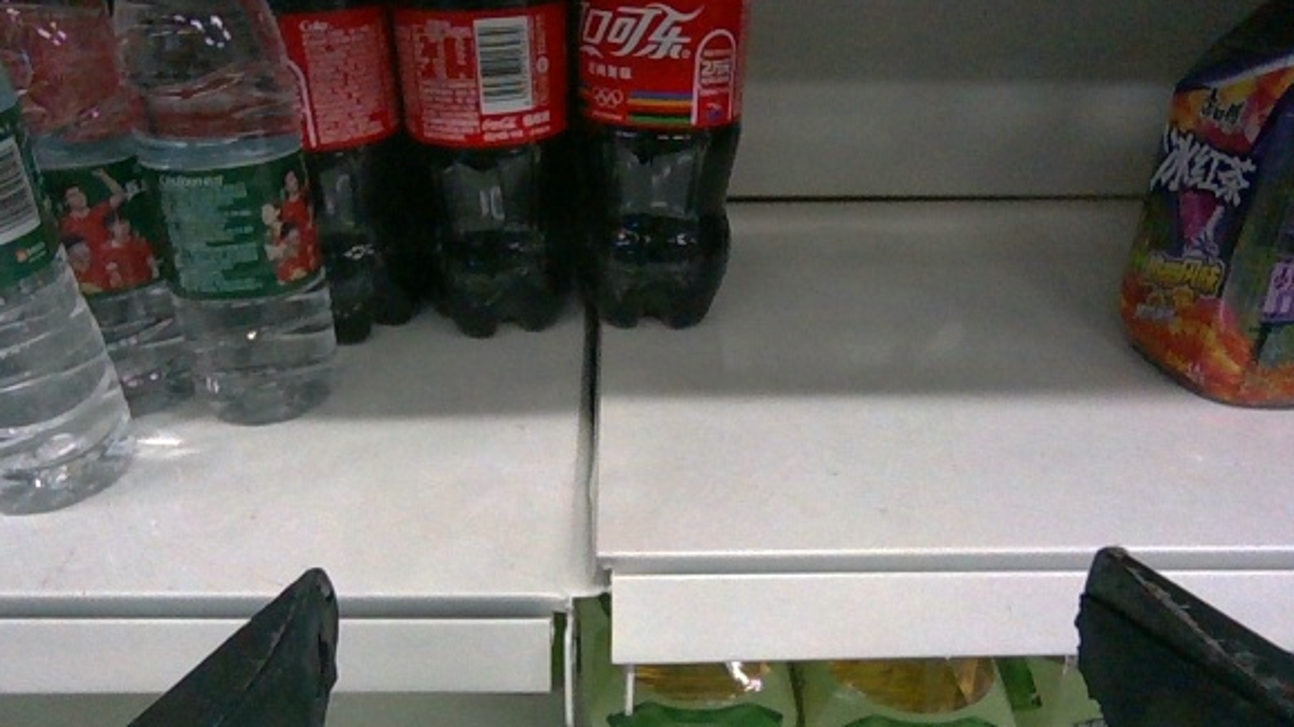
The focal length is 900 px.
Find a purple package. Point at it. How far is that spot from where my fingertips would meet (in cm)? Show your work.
Where the fingertips would meet: pixel (697, 591), depth ≈ 10.1 cm
Purple package: pixel (1232, 212), depth ≈ 36.1 cm
Forward = object depth − fingertip depth = 36.1 − 10.1 = 26.0 cm
Right of the fingertips ≈ 24.1 cm
Down from the fingertips ≈ -9.5 cm
Straight-line distance = √(forward² + right² + down²) = √(26.0² + 24.1² + (-9.5)²) = 36.7 cm
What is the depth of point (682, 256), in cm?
43.4
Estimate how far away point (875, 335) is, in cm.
45.3
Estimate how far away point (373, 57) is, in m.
0.40
